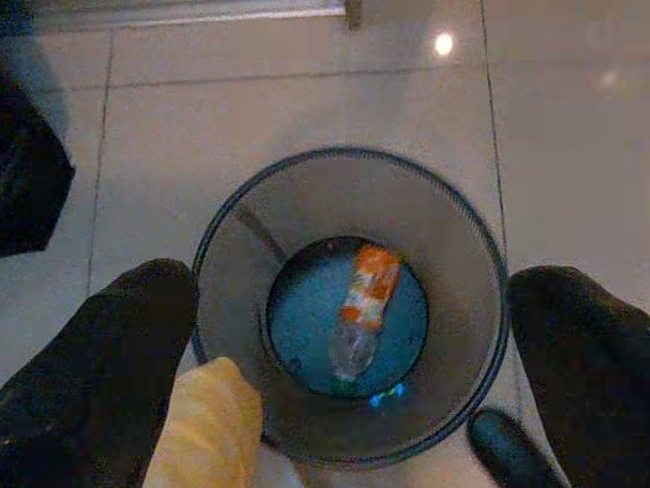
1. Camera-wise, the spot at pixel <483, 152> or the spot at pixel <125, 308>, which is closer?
spot at pixel <125, 308>
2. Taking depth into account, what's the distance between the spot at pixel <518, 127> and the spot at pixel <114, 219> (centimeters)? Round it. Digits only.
56
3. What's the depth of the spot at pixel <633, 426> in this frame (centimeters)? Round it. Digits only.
7
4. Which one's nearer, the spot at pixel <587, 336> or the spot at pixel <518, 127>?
spot at pixel <587, 336>
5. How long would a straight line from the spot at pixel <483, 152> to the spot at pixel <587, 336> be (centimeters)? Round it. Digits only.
63
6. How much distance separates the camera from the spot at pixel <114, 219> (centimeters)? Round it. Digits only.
69
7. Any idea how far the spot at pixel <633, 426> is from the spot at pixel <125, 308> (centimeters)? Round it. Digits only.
7
